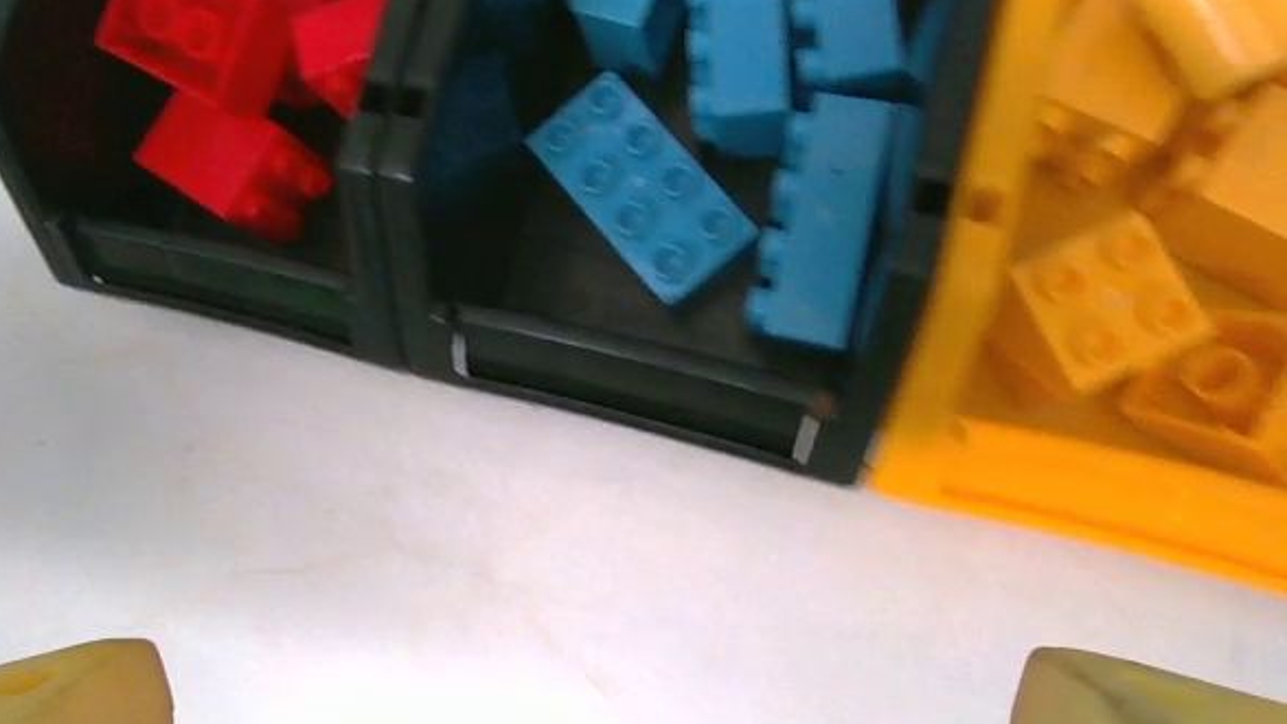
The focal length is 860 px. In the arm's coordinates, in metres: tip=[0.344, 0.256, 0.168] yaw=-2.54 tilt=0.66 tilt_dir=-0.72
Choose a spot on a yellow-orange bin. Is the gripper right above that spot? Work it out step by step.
Yellow-orange bin: at (1027, 468)
Going straight down, the gripper lands at: (692, 588)
Offset right in the image ≈ 0.076 m
Offset up in the image ≈ 0.030 m
Image right, in the arm's axes = (cos(yaw), sin(yaw)) = (cos(-2.54), sin(-2.54)) = (-0.824, -0.566)
Image up, in the arm's axes = (-sin(yaw), cos(yaw)) = (0.566, -0.824)
Move = offset right × image right + offset up × image up = 0.076 × (-0.824, -0.566) + 0.030 × (0.566, -0.824) = (-0.046, -0.068) m
New position = tip + move = (0.344, 0.256) + (-0.046, -0.068) = (0.298, 0.188) m
Length of the move = √((-0.046)² + (-0.068)²) = 0.082 m
Lined up (within 0.02 m)? 0.082 ≥ 0.02, so no
